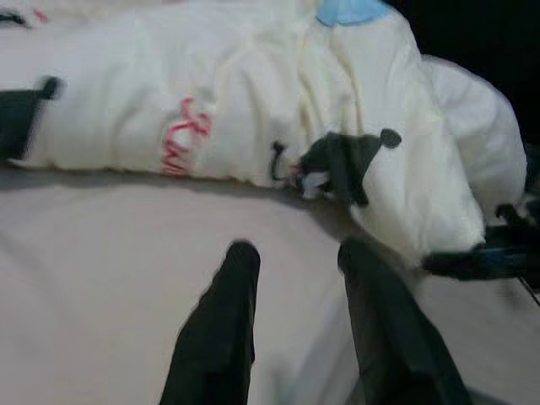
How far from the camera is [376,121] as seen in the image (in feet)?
0.97

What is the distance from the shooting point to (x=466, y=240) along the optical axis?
24.6 cm

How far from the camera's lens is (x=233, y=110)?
0.33 meters

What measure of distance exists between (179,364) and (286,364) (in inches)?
7.78

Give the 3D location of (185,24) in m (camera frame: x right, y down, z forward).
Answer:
(-0.097, -0.197, 0.383)

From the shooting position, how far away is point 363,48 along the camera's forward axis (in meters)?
0.35

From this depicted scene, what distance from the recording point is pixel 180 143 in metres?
0.33

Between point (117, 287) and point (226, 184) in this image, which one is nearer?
point (117, 287)

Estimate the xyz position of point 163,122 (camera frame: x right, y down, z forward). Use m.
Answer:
(-0.104, -0.076, 0.330)

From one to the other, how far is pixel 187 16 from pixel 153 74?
0.366 ft

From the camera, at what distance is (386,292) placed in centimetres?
7.5

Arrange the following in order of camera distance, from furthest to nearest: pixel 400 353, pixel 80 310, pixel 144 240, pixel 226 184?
pixel 226 184, pixel 144 240, pixel 80 310, pixel 400 353

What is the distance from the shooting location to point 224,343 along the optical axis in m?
0.06

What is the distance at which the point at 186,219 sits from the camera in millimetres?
308

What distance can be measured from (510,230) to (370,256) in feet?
0.75

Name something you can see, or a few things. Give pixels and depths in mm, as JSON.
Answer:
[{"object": "quilt", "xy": [254, 101], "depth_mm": 335}]

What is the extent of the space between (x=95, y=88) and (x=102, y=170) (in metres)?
0.08

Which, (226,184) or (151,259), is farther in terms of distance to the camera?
(226,184)
